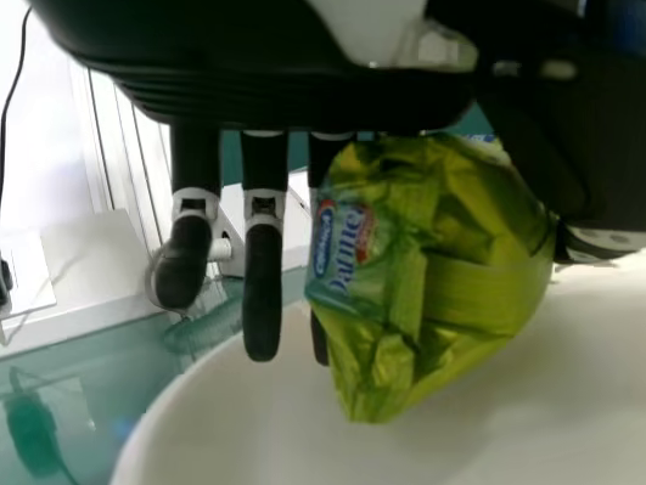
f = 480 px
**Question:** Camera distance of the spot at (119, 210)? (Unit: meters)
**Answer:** It's 0.370 meters away.

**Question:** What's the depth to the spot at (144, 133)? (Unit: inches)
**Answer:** It's 15.8 inches away.

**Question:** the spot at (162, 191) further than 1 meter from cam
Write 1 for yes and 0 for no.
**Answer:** 0

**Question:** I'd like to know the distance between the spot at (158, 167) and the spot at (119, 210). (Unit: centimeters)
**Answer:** I'd say 5.9 centimeters.

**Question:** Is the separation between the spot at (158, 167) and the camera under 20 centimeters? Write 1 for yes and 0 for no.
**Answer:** 0

